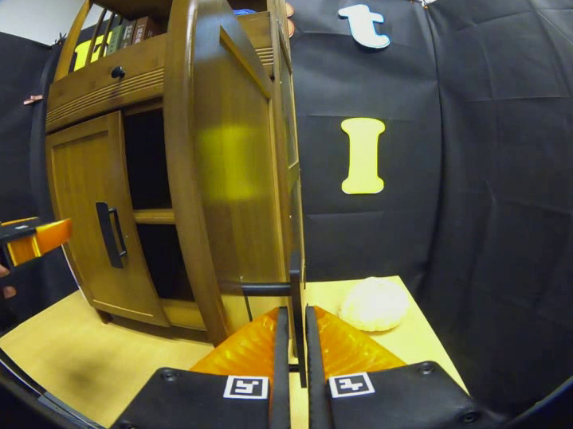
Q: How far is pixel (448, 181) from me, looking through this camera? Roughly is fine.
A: Approx. 87 centimeters.
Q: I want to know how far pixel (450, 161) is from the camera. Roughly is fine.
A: Approx. 84 centimeters.
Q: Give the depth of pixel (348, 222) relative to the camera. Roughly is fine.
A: Approx. 99 centimeters.
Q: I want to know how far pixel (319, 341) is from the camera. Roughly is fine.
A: Approx. 10 centimeters.
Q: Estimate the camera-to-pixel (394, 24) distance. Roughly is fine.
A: Approx. 72 centimeters.
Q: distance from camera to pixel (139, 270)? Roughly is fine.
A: Approx. 45 centimeters.
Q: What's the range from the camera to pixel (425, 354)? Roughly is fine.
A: Approx. 44 centimeters.
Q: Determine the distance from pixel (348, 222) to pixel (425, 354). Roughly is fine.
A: Approx. 65 centimeters.
